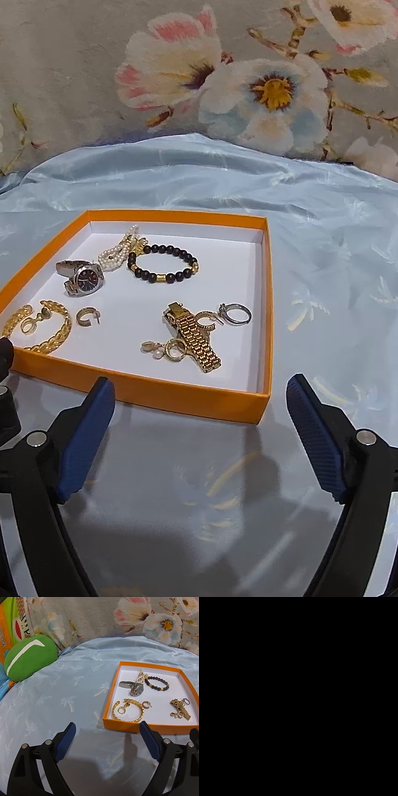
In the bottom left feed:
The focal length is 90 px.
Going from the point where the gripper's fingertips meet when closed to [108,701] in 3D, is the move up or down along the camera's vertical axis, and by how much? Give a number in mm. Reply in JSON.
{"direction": "up", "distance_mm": 26}

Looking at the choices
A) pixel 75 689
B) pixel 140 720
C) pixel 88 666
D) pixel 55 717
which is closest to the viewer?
pixel 140 720

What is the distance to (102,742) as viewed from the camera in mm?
133

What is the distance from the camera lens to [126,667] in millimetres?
273

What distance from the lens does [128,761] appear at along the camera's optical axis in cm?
10.4

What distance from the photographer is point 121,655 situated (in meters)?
0.347

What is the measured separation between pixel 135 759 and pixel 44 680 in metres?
0.365

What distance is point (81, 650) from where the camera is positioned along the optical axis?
40.8 cm

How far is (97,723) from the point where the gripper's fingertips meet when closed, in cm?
3.5

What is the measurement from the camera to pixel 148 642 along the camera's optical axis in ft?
1.007

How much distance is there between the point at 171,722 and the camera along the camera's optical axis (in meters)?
0.133

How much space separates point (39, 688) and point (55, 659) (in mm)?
262

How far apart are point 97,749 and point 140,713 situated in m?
0.100

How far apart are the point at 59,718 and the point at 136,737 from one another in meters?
0.148

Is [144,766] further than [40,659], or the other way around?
[40,659]

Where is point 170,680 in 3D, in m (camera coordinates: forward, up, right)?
(0.220, 0.049, 0.210)

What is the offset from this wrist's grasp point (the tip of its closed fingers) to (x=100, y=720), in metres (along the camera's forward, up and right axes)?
(0.034, -0.008, -0.009)

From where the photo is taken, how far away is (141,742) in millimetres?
122

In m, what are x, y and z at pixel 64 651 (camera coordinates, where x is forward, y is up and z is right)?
(0.500, 0.273, -0.221)

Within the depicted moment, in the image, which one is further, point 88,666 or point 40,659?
point 40,659

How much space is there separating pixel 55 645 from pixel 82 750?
0.595 metres

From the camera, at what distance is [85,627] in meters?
0.384

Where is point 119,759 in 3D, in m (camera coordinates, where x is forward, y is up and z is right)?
(0.108, -0.089, 0.026)

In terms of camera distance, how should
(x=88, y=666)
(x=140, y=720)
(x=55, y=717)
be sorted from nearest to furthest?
(x=140, y=720) < (x=55, y=717) < (x=88, y=666)

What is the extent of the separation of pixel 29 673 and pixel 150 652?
1.870ft

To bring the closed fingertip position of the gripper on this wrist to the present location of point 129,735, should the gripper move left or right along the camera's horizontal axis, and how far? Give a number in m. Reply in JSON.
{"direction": "right", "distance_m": 0.037}
